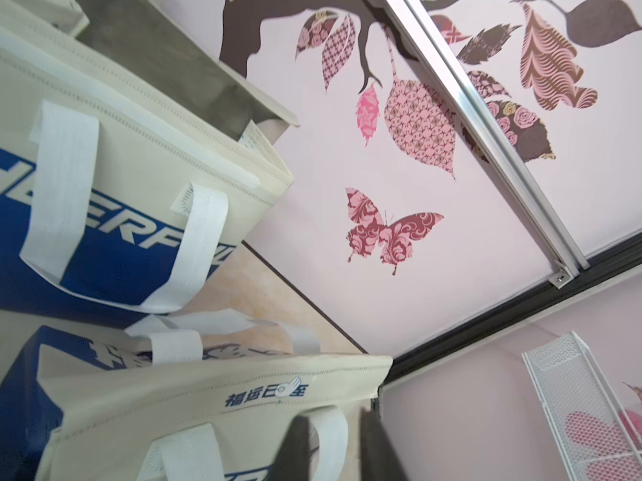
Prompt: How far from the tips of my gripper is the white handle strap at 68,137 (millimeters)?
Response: 210 mm in a straight line.

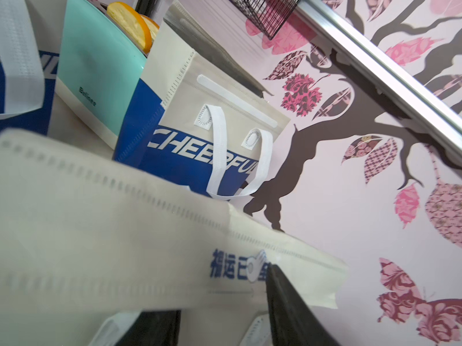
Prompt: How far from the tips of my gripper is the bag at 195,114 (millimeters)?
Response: 184 mm in a straight line.

